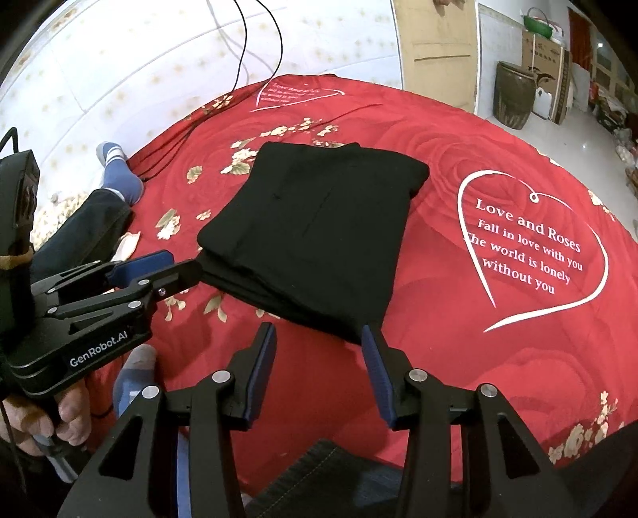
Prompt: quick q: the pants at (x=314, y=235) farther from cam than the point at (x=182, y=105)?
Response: no

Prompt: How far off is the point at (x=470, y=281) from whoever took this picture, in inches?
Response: 7.1 in

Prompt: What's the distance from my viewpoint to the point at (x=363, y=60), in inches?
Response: 23.8 in

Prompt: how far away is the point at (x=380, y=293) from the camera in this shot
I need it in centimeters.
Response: 17.9 cm

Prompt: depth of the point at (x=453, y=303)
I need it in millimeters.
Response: 176 mm

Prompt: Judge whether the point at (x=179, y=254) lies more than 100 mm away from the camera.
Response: yes

